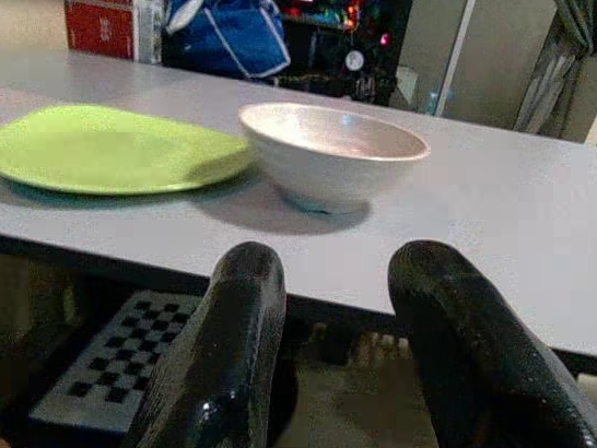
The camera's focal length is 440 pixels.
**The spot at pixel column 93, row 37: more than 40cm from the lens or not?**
Yes

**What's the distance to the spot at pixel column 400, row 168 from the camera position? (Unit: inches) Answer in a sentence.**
From where the picture was taken, the spot at pixel column 400, row 168 is about 13.2in away.

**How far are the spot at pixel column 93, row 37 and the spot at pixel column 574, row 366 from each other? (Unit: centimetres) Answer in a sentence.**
As the crow flies, the spot at pixel column 93, row 37 to the spot at pixel column 574, row 366 is 108.1cm.

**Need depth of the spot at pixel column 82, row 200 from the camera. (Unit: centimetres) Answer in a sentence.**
The spot at pixel column 82, row 200 sits 32.8cm from the camera.

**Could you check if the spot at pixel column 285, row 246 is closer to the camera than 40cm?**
Yes

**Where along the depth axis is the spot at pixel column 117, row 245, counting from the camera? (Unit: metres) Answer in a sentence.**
Seen from the camera, the spot at pixel column 117, row 245 lies at a depth of 0.281m.

